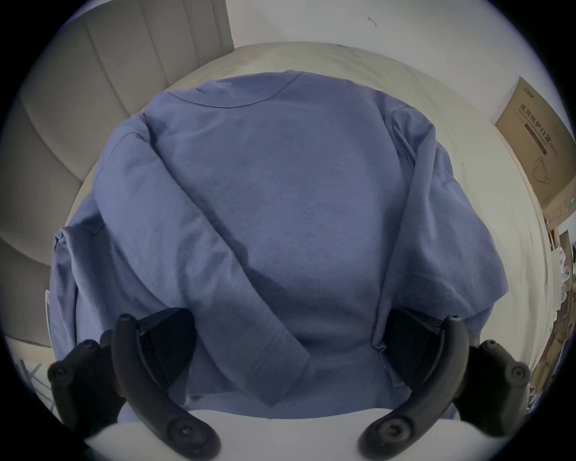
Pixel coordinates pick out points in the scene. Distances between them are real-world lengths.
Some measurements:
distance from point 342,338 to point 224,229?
101 millimeters
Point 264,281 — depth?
103 millimeters
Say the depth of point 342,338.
82 millimeters
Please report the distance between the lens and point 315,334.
83 millimeters
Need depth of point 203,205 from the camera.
114 millimeters
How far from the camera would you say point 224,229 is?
110 millimeters
